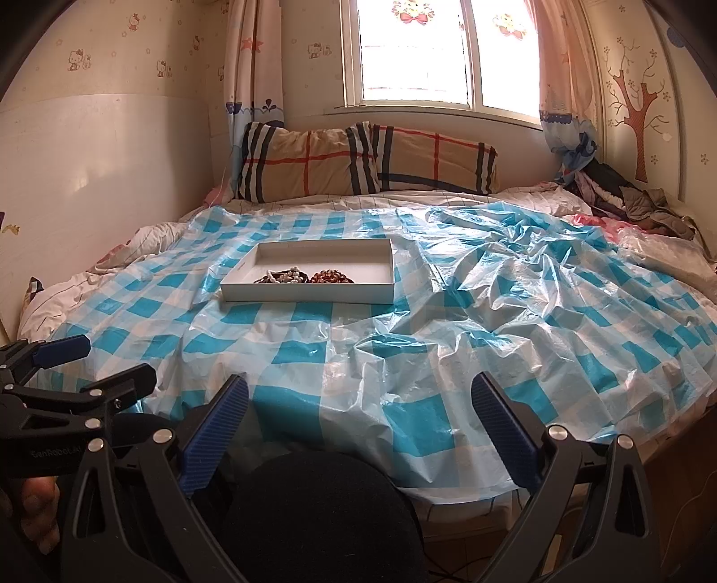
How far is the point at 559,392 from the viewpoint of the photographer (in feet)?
0.656

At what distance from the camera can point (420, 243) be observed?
0.572 m

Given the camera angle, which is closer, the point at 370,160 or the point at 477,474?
the point at 477,474

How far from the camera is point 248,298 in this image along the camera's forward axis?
43.4cm

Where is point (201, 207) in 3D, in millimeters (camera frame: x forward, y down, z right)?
(1075, -430, -732)

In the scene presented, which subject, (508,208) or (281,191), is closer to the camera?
(508,208)

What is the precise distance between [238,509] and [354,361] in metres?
0.175

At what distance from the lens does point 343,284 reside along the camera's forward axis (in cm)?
40.8

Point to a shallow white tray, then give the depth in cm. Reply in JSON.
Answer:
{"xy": [309, 294], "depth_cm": 42.1}

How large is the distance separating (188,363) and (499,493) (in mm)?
312

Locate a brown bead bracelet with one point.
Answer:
(332,277)

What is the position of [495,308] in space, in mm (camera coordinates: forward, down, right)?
(350, 10, 187)

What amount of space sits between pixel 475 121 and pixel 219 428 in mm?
1501

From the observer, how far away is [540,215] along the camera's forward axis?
632 millimetres

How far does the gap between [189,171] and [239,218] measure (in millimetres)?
553

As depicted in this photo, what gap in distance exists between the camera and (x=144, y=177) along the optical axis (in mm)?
781

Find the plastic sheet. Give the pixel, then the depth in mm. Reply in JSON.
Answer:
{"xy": [516, 287], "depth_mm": 406}

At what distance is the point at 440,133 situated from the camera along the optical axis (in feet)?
3.668

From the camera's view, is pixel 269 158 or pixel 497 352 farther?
pixel 269 158

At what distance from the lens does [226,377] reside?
23.0cm
